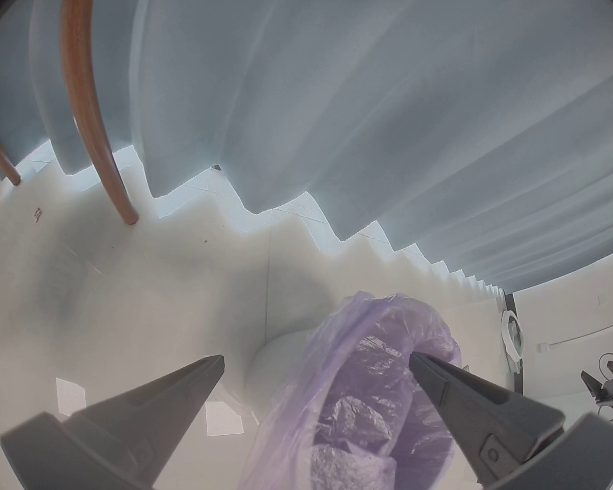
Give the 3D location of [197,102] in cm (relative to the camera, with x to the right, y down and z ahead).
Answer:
(-14.0, -18.6, 20.5)

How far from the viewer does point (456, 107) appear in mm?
207

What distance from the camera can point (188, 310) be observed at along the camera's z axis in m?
0.280

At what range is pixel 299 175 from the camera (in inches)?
12.61

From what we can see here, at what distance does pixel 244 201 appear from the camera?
346 mm

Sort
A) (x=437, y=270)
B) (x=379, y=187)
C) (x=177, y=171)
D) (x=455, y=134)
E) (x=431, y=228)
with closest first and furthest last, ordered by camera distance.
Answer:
1. (x=455, y=134)
2. (x=177, y=171)
3. (x=379, y=187)
4. (x=431, y=228)
5. (x=437, y=270)

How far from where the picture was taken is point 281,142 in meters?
0.236

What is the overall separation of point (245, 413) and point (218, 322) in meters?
0.173

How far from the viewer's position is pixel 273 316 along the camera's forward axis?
346mm

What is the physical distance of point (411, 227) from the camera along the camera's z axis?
48.9cm

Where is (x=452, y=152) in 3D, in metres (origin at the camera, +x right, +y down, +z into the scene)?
(0.229, -0.151, 0.253)

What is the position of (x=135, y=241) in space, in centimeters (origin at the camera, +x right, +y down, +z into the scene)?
(-29.2, -1.2, 27.4)

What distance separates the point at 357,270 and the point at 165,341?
443mm

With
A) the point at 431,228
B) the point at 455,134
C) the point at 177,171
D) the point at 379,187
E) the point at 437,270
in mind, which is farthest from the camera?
the point at 437,270

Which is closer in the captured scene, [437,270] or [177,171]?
[177,171]

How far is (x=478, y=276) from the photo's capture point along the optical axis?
809mm

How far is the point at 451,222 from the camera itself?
0.417m

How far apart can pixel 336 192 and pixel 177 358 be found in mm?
419

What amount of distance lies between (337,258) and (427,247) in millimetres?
413

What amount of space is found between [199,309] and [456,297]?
0.999 meters

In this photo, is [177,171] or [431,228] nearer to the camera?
[177,171]

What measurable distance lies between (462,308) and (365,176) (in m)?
0.857

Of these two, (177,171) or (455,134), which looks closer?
(455,134)
